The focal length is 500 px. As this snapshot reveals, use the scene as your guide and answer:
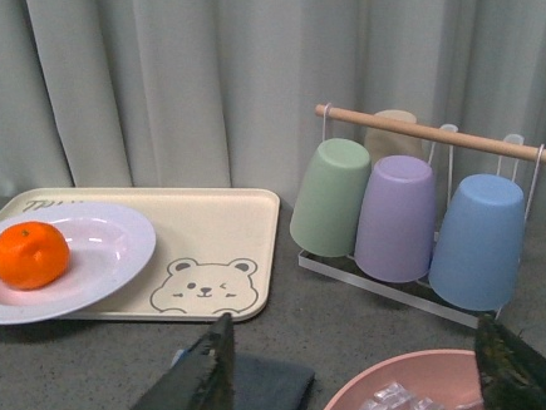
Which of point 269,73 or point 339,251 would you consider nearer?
point 339,251

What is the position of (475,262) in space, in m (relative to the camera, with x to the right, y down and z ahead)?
(0.173, 0.049, 0.417)

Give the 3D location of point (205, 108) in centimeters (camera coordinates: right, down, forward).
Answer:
(-8.8, -12.6, 66.2)

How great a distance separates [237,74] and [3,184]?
410mm

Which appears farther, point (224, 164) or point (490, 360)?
point (224, 164)

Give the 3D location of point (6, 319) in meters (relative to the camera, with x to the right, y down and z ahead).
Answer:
(-0.246, 0.106, 0.474)

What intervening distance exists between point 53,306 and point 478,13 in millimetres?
580

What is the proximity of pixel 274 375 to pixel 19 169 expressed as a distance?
0.533m

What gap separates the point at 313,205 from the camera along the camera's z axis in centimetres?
50.0

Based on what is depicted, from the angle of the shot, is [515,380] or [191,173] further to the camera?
[191,173]

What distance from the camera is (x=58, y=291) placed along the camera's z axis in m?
0.564

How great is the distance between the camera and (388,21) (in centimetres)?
60.1

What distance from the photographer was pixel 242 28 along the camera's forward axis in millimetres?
617

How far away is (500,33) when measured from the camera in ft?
1.952

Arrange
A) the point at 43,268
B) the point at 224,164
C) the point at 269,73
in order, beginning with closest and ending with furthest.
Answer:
the point at 43,268
the point at 269,73
the point at 224,164

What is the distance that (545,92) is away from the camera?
600mm

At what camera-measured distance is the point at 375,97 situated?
65.2 cm

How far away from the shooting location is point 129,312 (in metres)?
0.517

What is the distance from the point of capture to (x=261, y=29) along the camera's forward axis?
23.84 inches

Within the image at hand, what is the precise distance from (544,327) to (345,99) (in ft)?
1.156

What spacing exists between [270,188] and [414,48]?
0.273 meters

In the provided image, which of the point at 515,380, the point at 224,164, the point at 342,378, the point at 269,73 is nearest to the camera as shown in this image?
the point at 515,380

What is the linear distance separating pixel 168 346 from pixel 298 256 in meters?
0.197
